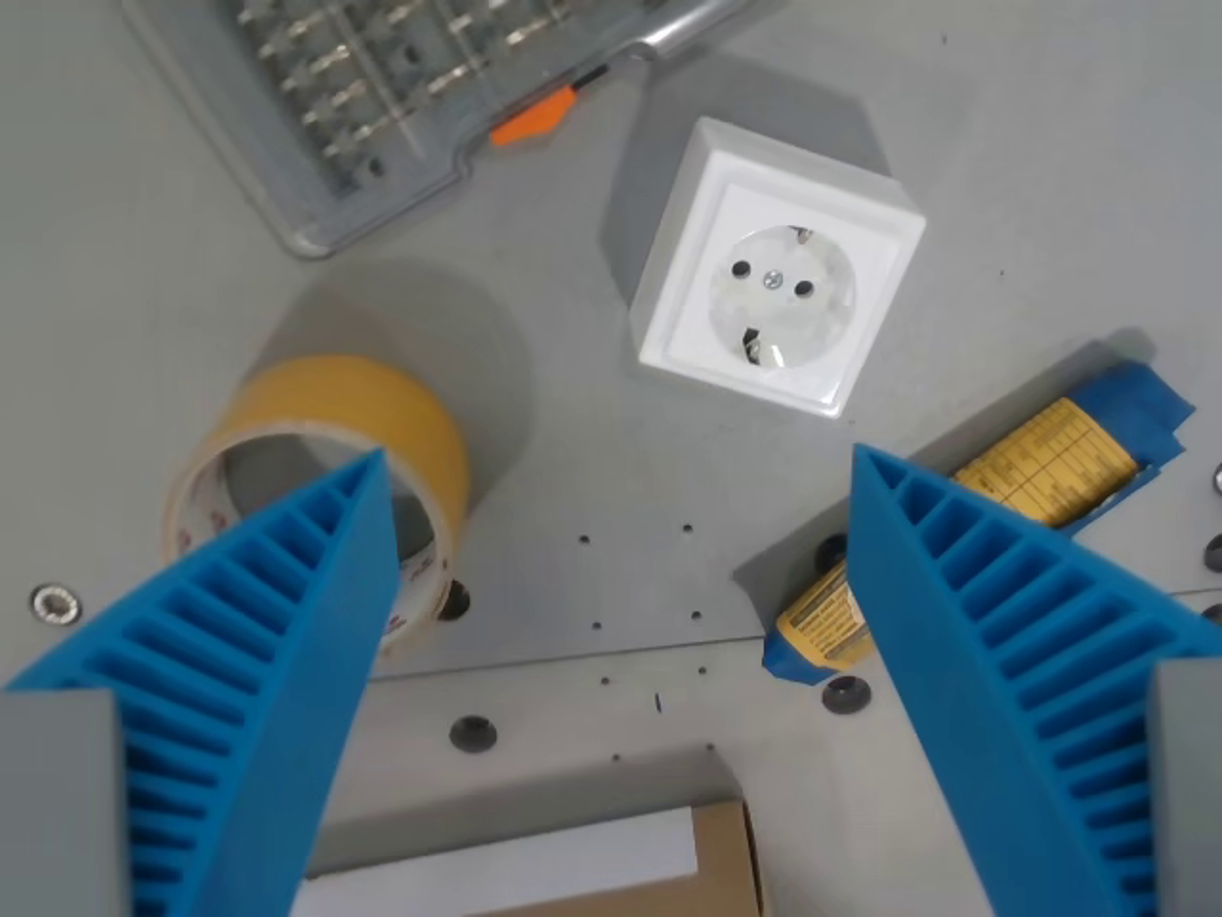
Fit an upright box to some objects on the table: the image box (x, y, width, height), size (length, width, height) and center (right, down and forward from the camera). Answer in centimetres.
1. white power socket: [630, 118, 296, 298], [6.3, 6.2, 5.0], [4.4, -5.7, 33.1] cm
2. yellow tape roll: [162, 355, 308, 293], [8.2, 7.0, 5.2], [-8.5, 0.8, 35.9] cm

